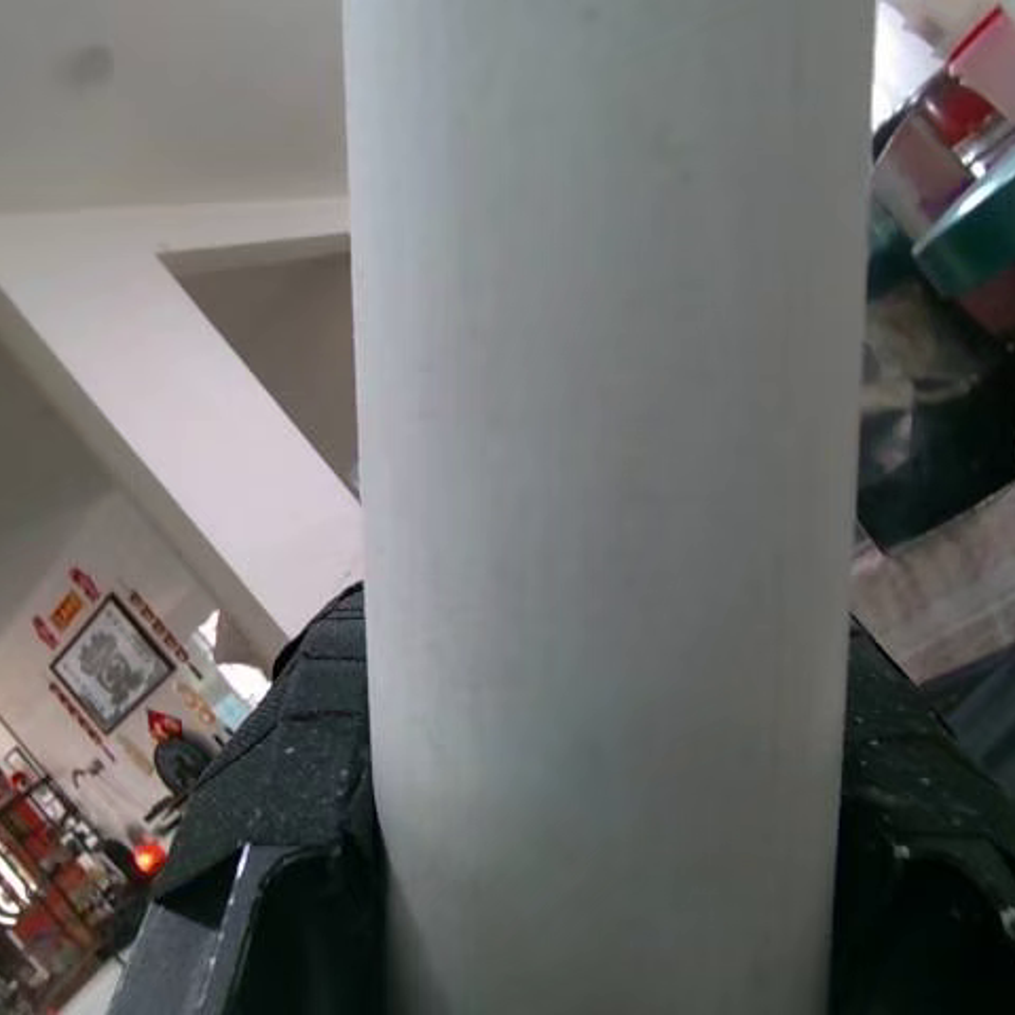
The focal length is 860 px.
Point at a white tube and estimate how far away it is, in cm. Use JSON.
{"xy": [605, 191], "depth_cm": 5.2}
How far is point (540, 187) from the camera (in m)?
0.052
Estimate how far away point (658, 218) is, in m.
0.052
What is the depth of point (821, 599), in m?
0.056
